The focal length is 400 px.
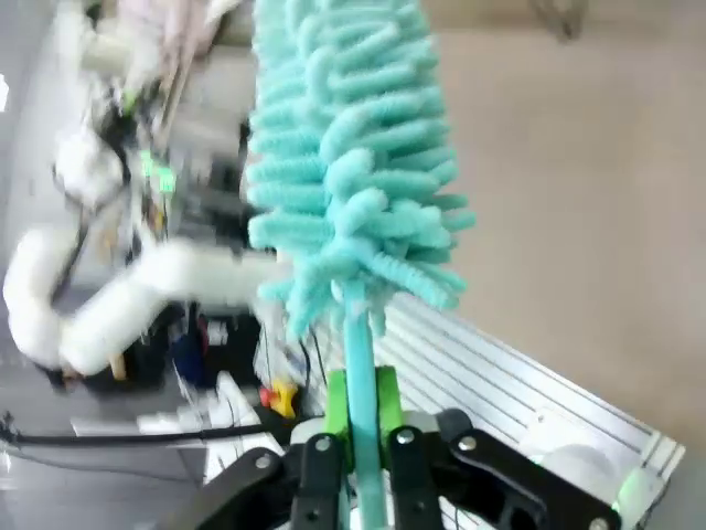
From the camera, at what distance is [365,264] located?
111 mm

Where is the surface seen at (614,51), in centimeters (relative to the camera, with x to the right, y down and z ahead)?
(30.8, -25.9, 34.3)

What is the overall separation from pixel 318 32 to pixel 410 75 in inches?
1.35

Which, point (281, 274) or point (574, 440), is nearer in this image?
point (574, 440)

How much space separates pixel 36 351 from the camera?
1.984ft

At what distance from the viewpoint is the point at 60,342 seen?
636mm

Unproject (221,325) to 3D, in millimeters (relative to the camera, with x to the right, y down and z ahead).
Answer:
(-797, 320, 2298)

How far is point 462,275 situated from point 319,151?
1.376ft

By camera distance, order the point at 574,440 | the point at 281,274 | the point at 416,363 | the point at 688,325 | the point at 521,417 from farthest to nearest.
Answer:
the point at 281,274 > the point at 416,363 > the point at 521,417 > the point at 574,440 > the point at 688,325

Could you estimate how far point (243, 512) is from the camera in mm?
83

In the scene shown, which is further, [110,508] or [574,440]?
[110,508]

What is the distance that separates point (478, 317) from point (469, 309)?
17 millimetres

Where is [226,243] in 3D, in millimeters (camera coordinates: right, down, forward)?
(-823, -187, 2498)

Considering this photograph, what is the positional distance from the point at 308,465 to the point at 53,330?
79.8 cm

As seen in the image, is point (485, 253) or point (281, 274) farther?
point (281, 274)

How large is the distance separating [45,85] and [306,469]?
621.8 cm

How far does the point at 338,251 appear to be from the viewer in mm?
110

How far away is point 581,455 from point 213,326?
2161mm

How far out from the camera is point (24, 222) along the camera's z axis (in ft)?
14.41

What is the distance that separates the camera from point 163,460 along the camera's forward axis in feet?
10.41

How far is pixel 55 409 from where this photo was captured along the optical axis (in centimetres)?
288.5

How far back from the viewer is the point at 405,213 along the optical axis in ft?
0.35

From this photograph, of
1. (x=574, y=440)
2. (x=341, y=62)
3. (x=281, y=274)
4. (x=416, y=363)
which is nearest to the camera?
(x=341, y=62)
